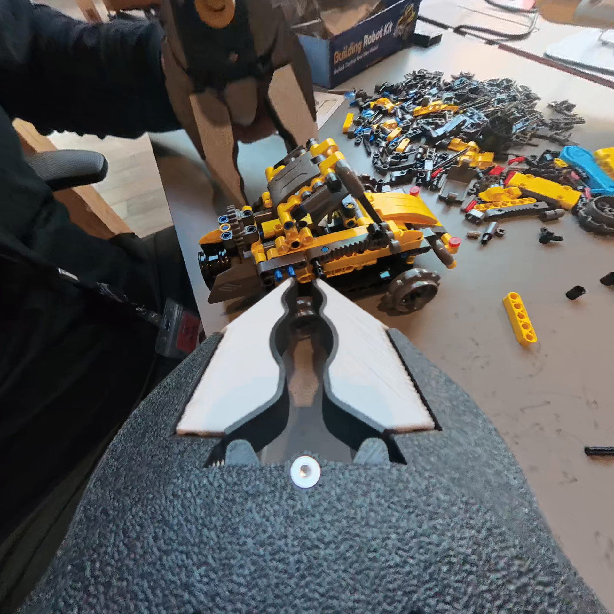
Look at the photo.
Q1. is the surface at column 79, row 260 further away than 11 cm from cam
Reply YES or NO.
A1. YES

Q2. Using depth, how far is the surface at column 79, row 260 from the surface at column 136, row 359?
A2. around 11 cm

Q3. how much further is the surface at column 476, row 211 than the surface at column 404, row 472 from the cam
A3. around 18 cm

Q4. The surface at column 66, row 2 and the surface at column 155, row 268: which is further from the camera?
A4. the surface at column 66, row 2

Q5. The surface at column 66, row 2 from the surface at column 476, row 211, distance?
A5. around 543 cm

